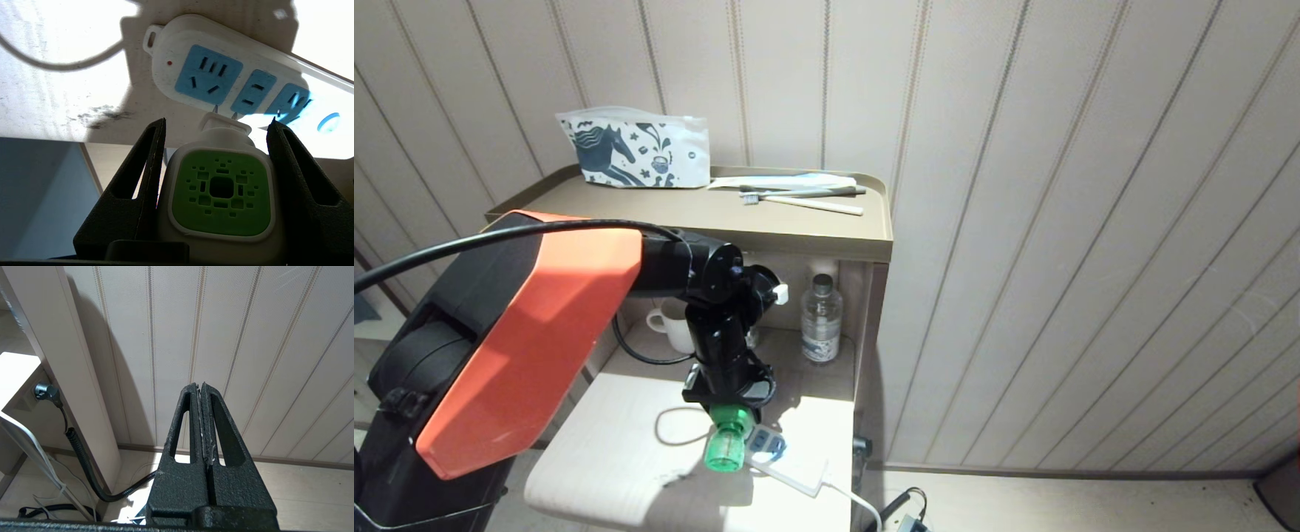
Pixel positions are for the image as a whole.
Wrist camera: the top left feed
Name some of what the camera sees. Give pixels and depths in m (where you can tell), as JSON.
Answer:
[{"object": "power strip", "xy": [214, 79], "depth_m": 0.158}, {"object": "white cord", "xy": [31, 61]}]

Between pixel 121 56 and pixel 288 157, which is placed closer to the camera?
pixel 288 157

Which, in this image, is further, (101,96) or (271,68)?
(101,96)

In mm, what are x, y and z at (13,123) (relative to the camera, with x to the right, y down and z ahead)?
(-144, -8, 222)

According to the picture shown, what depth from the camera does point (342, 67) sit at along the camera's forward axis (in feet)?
0.578

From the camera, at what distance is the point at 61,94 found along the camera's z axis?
7.99 inches

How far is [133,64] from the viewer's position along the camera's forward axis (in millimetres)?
184

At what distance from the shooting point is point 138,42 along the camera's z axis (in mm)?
174

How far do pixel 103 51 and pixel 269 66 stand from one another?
0.117 meters

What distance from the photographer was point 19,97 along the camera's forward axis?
207 millimetres

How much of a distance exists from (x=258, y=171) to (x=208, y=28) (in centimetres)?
9.9

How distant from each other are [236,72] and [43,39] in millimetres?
137

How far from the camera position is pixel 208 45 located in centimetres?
14.5

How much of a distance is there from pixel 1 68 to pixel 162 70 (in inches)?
5.02

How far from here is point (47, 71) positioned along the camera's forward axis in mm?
191

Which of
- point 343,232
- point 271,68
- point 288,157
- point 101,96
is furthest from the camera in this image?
point 101,96

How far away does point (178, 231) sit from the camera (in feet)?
0.249

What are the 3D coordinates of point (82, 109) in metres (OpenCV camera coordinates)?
(-0.080, -0.020, 0.211)
